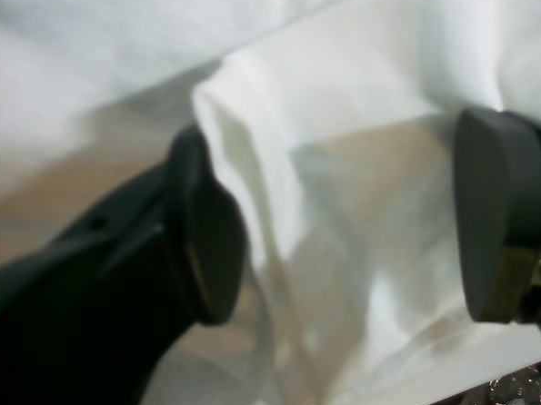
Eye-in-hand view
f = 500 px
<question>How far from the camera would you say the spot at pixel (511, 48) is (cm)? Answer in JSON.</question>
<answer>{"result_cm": 10.1}</answer>
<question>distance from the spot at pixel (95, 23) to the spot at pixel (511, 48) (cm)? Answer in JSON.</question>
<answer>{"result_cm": 9.4}</answer>
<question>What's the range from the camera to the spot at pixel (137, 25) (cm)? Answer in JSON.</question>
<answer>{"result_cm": 11.8}</answer>
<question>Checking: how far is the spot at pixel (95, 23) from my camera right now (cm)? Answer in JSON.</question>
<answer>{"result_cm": 11.9}</answer>
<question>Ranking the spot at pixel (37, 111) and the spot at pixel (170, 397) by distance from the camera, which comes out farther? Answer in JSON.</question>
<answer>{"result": "spot at pixel (170, 397)"}</answer>
